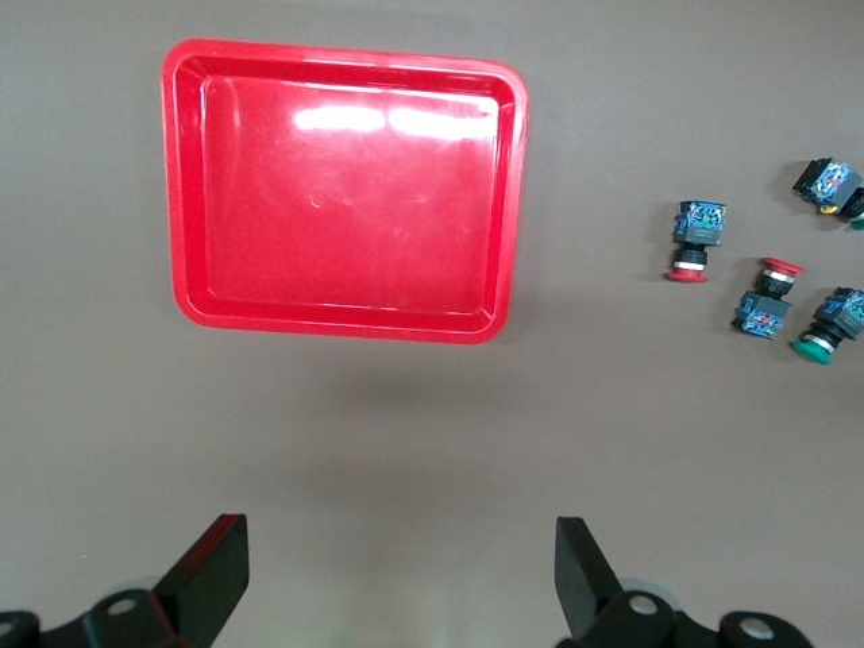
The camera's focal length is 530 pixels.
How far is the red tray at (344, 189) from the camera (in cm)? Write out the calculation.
Real size ≈ 33.1 cm
Opposite edges: (167, 180), (518, 205)
Size in the image = sqrt((518 - 167)^2 + (205 - 180)^2) = 352 px
Distance from the camera = focal length * real size / size in the image = 530 * 33.1 / 352 = 49.8 cm
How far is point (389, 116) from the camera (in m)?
0.50
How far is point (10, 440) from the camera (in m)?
0.58
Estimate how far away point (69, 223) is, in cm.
52.1
